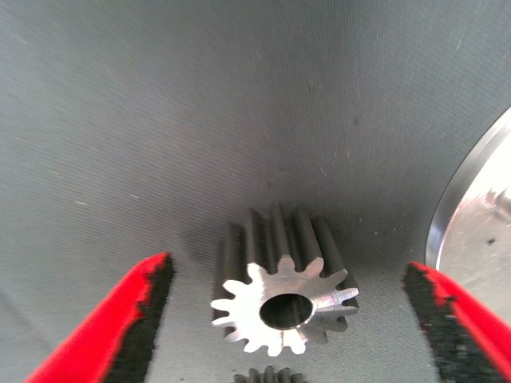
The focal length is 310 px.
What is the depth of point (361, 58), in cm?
7.6
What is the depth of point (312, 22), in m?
0.07
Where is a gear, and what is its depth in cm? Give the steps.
Position in the image: (290, 290)
Opposite edges: (217, 275), (357, 288)
Size in pixels = √((357 - 217)² + (288 - 275)²) = 141 px
True size ≈ 3.8 cm
Depth = focal length × true size / size in pixels = 310 × 3.8 / 141 = 8.4 cm
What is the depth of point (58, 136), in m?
0.08
